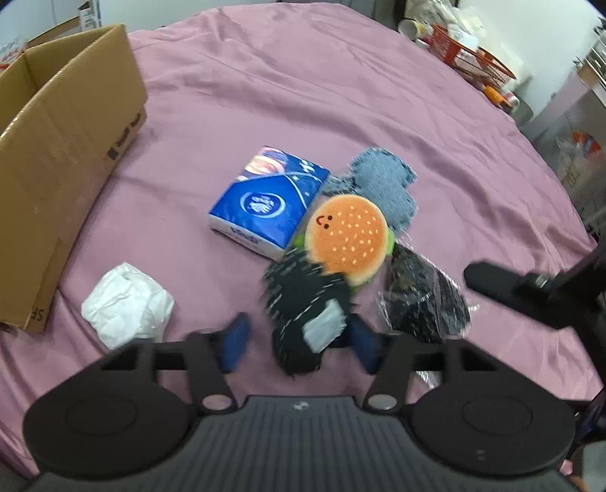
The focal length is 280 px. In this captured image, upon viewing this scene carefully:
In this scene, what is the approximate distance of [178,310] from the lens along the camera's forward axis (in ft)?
0.458

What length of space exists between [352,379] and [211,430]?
108mm

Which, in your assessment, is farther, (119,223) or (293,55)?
(293,55)

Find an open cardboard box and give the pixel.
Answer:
(64, 151)

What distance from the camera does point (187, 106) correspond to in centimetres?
21.6

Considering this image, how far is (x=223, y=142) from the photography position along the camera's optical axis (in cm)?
20.1

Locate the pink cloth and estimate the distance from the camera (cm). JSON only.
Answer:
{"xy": [322, 95], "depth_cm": 23.5}

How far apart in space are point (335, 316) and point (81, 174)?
167 mm

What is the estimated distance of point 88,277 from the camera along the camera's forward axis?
136 millimetres

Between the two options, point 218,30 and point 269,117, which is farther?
point 218,30

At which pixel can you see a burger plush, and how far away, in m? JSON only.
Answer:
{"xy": [347, 235], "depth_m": 0.149}

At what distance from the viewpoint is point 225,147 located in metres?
0.199

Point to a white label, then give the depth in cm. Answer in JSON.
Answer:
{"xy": [325, 326], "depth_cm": 12.0}

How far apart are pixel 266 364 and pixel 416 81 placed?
1.287 ft

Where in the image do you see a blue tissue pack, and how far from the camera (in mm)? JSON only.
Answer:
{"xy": [269, 201], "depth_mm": 156}

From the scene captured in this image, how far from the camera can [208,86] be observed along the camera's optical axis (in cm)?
22.8

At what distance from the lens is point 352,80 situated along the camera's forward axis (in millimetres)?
276

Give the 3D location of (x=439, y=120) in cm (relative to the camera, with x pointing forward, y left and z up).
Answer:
(27.7, -16.5, 15.5)

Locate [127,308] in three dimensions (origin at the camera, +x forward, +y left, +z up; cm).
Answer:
(10.9, 7.8, -2.6)

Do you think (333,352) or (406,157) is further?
(406,157)

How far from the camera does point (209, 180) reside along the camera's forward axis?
7.18 inches

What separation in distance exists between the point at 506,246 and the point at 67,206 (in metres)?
0.339

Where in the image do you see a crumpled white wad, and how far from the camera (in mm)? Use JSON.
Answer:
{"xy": [127, 305], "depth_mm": 110}
